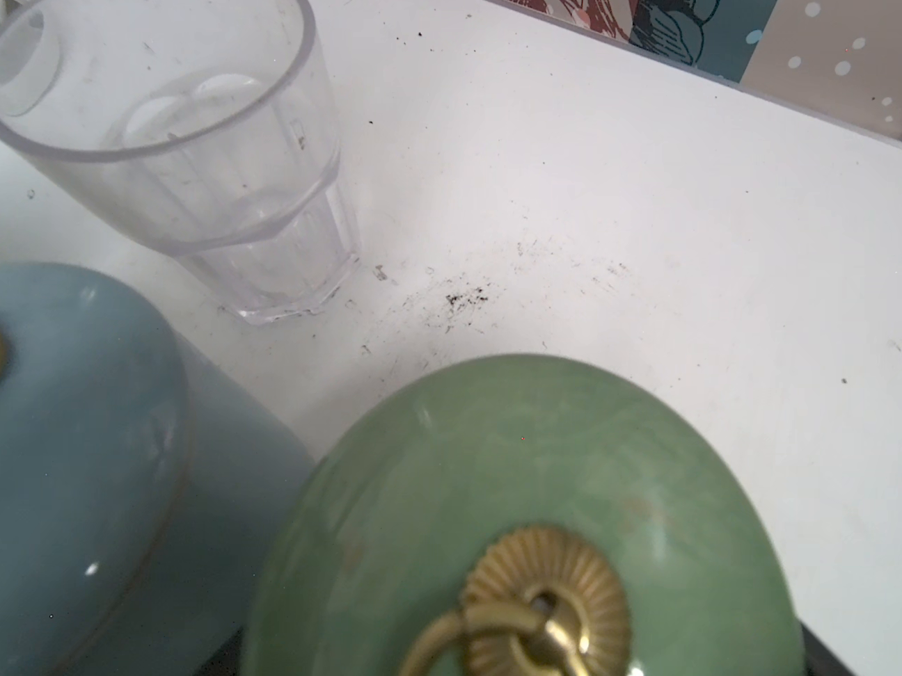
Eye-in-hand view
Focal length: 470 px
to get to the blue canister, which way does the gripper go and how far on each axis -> left by 7.0 centimetres, up by 3.1 centimetres, back by 1.0 centimetres
